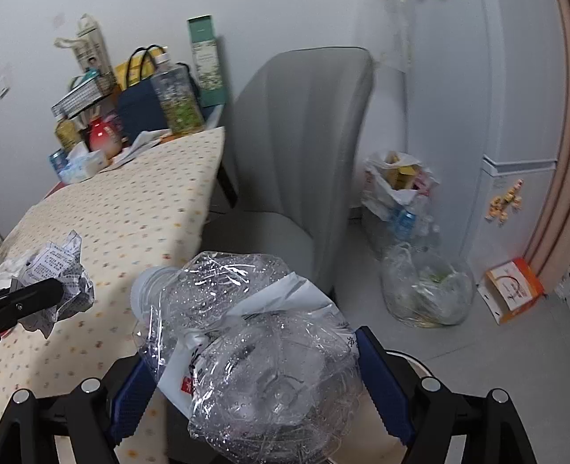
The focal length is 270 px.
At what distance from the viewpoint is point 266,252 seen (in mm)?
686

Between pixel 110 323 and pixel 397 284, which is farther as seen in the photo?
pixel 397 284

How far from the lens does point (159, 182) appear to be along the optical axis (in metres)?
0.429

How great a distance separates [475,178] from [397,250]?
0.375 m

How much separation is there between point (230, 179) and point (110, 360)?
970mm

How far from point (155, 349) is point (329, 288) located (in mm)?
554

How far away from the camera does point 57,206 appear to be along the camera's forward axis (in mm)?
511

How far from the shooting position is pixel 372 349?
9.3cm

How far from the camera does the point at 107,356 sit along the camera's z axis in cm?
18.0

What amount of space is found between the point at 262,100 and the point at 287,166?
0.194 metres

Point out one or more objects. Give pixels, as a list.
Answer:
- crushed clear plastic bottle (259, 351)
- orange box (514, 289)

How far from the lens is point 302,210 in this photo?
2.358 ft

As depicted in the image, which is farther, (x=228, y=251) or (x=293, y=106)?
(x=228, y=251)

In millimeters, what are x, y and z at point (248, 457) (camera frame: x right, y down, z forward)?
(-12, 88, 79)

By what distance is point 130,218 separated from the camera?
1.157ft

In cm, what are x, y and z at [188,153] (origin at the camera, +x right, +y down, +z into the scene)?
(-19.1, -16.3, 51.2)

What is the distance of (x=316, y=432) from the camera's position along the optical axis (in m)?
0.087

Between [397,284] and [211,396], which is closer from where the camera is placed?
[211,396]
